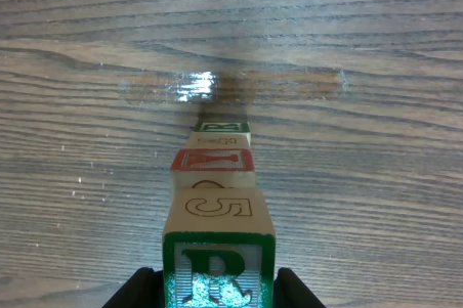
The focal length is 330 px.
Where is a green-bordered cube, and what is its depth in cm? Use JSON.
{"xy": [218, 235], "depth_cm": 8.8}
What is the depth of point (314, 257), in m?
0.223
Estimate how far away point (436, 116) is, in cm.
19.0
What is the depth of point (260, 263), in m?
0.089
